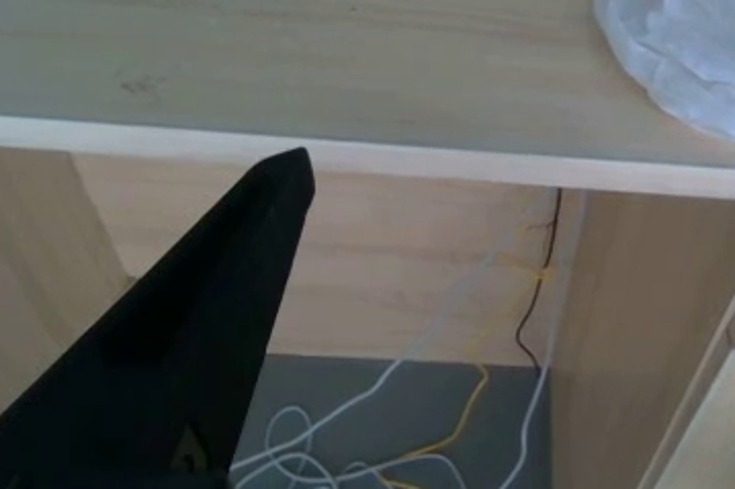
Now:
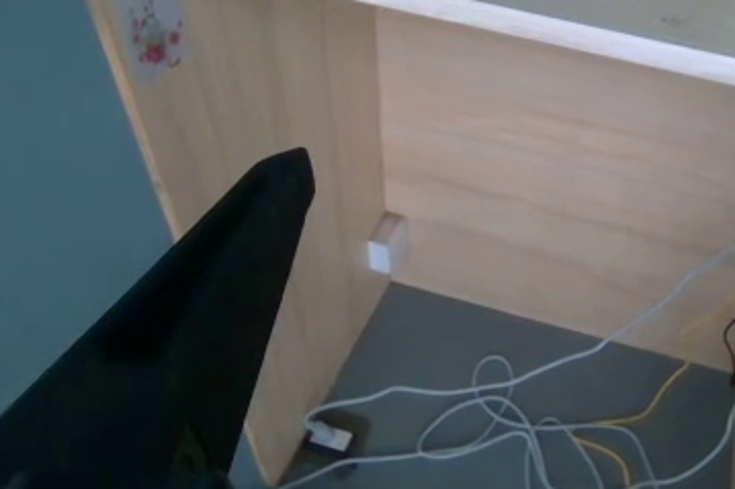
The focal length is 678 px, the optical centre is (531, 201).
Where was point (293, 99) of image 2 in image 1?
out of view
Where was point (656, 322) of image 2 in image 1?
[452, 334]
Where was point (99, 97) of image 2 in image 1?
out of view
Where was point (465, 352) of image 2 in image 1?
[253, 409]
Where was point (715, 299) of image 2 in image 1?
[503, 302]
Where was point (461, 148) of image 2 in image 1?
[181, 196]
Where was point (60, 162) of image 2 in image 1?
out of view
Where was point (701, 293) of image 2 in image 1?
[487, 299]
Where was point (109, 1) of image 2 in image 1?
out of view
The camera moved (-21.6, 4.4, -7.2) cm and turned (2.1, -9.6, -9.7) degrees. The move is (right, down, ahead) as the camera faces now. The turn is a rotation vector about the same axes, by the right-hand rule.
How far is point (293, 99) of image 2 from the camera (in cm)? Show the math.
In image 1: out of view, so can't triangulate
Depth ≈ 80.8 cm
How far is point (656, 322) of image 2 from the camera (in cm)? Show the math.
In image 1: (452, 334)
Lens distortion: small
Corrected for the turn = (452, 334) rotated by (-2.1, 9.6, 9.7) degrees = (542, 353)
Disparity in x = 542 − 656 = -114 px
Pixels from centre = 542 − 531 = 11 px
Depth = (focal length × move right − pixels from centre × move ahead) / disparity = (678 × (-21.6) − 11 × (-7.2)) / (-114) = (-14644.8 − (-79.2)) / (-114) = -14565.6 / (-114) = 127.8 cm
